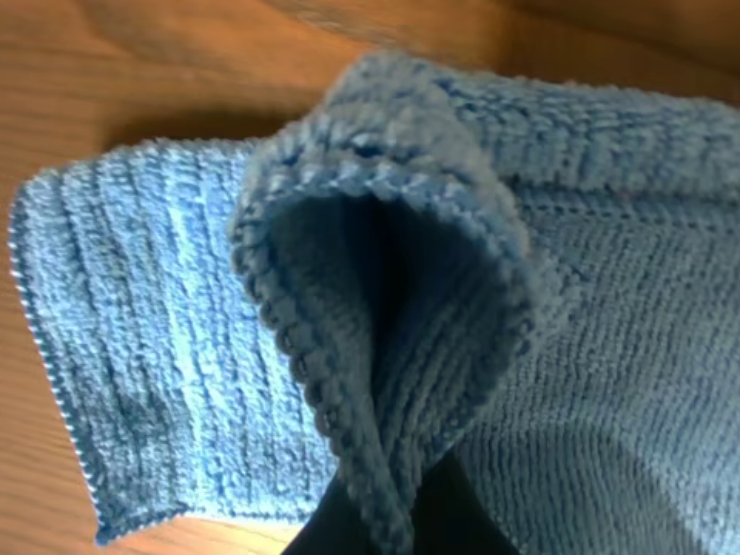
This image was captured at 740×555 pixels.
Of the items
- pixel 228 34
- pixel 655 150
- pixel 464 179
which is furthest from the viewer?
pixel 228 34

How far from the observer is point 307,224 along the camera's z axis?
8.3 cm

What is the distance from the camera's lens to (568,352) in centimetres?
11.0

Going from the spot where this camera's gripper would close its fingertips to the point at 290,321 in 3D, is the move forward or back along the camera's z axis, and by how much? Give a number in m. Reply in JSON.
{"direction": "back", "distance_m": 0.018}

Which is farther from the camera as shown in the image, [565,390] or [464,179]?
[565,390]

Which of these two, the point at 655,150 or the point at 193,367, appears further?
the point at 193,367

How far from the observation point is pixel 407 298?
9.2 cm

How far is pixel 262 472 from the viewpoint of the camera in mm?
135

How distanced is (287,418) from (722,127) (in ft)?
0.388

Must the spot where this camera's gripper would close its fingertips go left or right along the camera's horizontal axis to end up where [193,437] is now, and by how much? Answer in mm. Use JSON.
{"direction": "left", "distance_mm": 51}

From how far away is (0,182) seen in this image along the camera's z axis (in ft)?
0.463

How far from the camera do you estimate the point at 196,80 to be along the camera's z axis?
0.407ft

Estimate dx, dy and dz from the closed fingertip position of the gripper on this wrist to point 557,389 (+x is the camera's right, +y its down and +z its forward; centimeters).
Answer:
(3.9, -0.9, 1.7)

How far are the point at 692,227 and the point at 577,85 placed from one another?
1.52 inches

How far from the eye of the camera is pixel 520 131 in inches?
3.95

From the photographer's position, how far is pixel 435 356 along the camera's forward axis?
0.283ft

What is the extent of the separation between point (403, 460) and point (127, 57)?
11.6 cm

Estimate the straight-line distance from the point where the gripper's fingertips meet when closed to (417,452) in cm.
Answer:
1.8

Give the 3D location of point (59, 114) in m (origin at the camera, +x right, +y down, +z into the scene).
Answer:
(-0.081, -0.042, 0.133)

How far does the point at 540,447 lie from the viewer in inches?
4.51

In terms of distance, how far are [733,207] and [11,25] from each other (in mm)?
176

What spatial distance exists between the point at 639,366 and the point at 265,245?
0.087 m

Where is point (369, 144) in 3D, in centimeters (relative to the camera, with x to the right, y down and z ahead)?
(0.0, -1.9, 7.1)

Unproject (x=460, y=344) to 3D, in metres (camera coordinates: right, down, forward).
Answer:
(0.016, 0.012, 0.086)

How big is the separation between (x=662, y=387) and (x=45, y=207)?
148 mm

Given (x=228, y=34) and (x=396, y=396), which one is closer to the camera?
(x=396, y=396)

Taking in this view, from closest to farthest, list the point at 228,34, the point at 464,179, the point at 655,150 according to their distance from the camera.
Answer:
the point at 464,179
the point at 655,150
the point at 228,34
